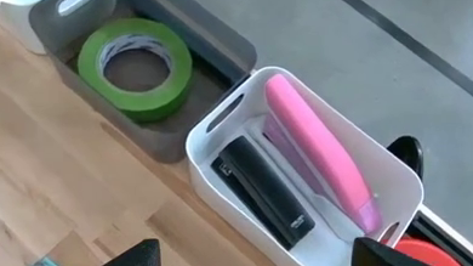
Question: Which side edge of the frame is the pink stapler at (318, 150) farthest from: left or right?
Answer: Left

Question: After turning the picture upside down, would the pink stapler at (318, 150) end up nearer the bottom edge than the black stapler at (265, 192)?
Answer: Yes

